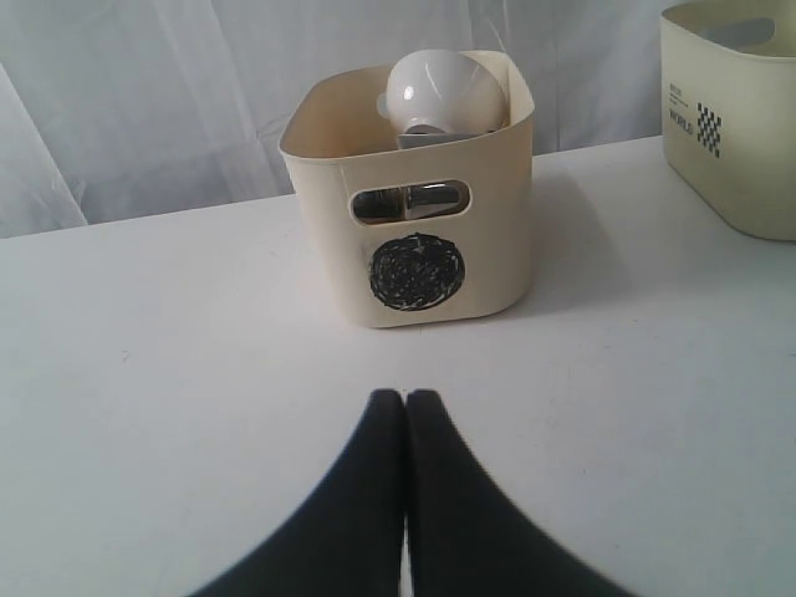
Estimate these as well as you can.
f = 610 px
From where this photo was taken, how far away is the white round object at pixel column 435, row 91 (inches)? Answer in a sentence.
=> The white round object at pixel column 435, row 91 sits 20.0 in from the camera.
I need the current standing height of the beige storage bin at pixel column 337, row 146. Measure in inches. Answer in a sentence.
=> In this pose, the height of the beige storage bin at pixel column 337, row 146 is 5.6 in.
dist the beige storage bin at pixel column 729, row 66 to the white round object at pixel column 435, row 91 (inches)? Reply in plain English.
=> Straight-line distance, the beige storage bin at pixel column 729, row 66 to the white round object at pixel column 435, row 91: 8.5 in.
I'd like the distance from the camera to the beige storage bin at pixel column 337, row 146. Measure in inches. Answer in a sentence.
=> Along the camera's viewing axis, the beige storage bin at pixel column 337, row 146 is 22.7 in out.
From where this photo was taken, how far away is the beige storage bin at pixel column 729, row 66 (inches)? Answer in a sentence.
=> Along the camera's viewing axis, the beige storage bin at pixel column 729, row 66 is 17.4 in out.
